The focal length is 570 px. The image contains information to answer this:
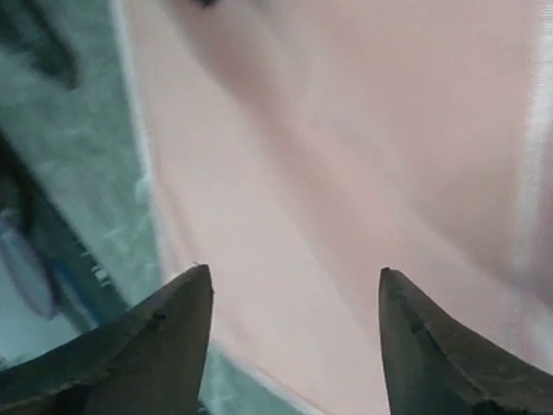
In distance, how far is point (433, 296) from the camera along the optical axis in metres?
0.185

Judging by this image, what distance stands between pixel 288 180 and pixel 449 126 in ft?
0.256

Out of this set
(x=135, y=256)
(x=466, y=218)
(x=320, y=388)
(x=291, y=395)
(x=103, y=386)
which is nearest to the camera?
(x=103, y=386)

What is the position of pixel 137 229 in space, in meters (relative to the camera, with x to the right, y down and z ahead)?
(-0.084, 0.014, 0.351)

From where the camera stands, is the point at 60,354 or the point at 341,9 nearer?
the point at 60,354

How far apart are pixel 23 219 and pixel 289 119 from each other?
1.215ft

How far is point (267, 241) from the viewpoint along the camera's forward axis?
24.8 cm

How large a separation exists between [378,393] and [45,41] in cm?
17.4

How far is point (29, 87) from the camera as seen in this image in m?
0.403

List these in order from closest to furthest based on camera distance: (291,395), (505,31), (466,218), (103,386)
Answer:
(103,386) → (505,31) → (466,218) → (291,395)

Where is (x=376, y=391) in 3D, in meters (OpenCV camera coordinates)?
(0.040, 0.074, 0.227)

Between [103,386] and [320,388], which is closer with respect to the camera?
[103,386]

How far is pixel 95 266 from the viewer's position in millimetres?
434

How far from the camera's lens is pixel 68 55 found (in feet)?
0.568

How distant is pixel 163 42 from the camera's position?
25.5 centimetres

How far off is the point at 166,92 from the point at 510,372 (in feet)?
0.718

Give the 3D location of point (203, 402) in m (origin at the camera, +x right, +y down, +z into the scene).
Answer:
(-0.047, 0.126, 0.370)

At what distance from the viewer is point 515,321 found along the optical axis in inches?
6.45

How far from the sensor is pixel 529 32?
13.3 cm

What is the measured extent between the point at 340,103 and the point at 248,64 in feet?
0.152

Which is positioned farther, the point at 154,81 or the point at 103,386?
the point at 154,81

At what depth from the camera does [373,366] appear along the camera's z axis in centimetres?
22.2
